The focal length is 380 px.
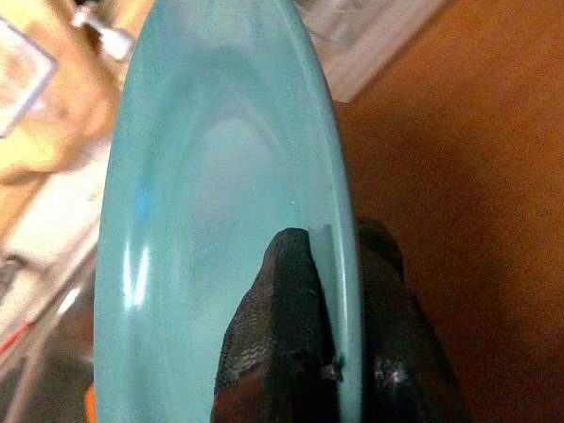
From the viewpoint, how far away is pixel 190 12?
13.8cm

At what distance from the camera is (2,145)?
0.539 meters

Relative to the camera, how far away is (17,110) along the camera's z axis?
1.573 feet

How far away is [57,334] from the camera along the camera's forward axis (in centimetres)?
57.4

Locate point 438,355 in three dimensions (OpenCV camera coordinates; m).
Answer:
(0.025, 0.023, 0.061)

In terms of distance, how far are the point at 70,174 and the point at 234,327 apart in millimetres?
611

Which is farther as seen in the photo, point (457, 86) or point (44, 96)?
point (44, 96)

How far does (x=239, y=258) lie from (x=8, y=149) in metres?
0.561

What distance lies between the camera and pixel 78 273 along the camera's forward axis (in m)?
0.626

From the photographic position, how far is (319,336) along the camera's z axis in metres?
0.063

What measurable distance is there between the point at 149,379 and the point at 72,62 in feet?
1.487

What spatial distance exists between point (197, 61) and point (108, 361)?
0.174 metres

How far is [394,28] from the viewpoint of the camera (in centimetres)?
26.0

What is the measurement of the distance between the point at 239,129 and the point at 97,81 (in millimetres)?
462

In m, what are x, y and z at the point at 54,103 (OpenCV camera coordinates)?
(-0.308, -0.146, 0.511)

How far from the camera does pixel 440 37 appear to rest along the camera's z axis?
0.235 m

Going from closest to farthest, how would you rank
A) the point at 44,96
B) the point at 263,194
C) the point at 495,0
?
the point at 263,194 < the point at 495,0 < the point at 44,96

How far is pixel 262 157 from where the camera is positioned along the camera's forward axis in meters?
0.127

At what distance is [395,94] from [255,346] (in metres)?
0.221

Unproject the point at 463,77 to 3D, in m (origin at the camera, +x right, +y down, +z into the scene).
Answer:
(0.100, -0.074, 0.205)

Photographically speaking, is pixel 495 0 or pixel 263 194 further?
pixel 495 0

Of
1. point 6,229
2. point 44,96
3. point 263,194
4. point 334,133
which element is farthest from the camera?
point 6,229

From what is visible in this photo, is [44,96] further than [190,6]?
Yes
